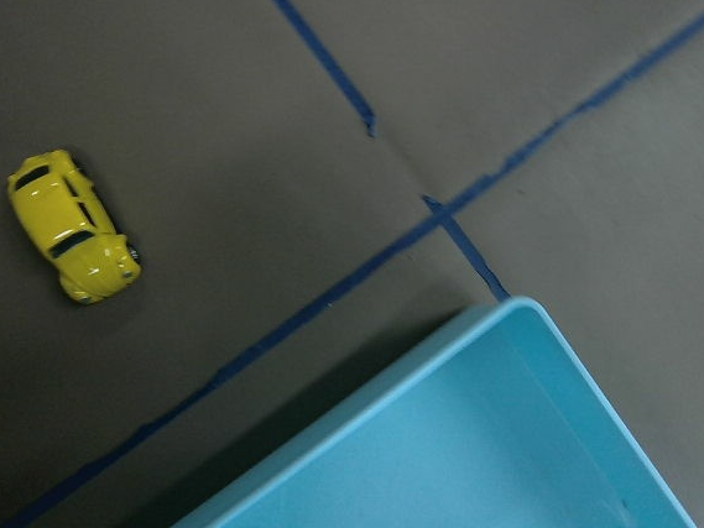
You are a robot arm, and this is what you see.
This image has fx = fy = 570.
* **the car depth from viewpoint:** 35.2 cm
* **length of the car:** 10.2 cm
